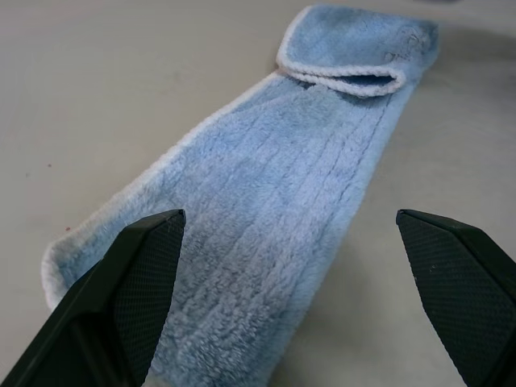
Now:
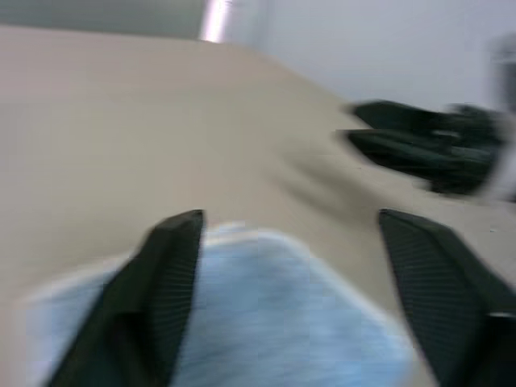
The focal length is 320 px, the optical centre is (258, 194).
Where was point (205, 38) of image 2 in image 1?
out of view
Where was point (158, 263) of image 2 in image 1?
on the gripper
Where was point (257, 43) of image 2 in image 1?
out of view
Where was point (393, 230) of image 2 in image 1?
on the gripper
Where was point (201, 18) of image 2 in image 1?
out of view
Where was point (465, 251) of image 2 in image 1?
on the gripper
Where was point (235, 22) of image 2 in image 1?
out of view
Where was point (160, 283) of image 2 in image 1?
on the gripper
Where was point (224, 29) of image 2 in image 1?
out of view
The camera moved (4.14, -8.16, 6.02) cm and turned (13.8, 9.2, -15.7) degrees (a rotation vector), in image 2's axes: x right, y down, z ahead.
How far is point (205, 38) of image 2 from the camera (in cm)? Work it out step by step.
In image 1: out of view, so can't triangulate
Depth ≈ 80.2 cm
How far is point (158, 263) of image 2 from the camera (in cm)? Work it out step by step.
In image 1: it moves with the camera, so can't triangulate
Depth ≈ 6.8 cm
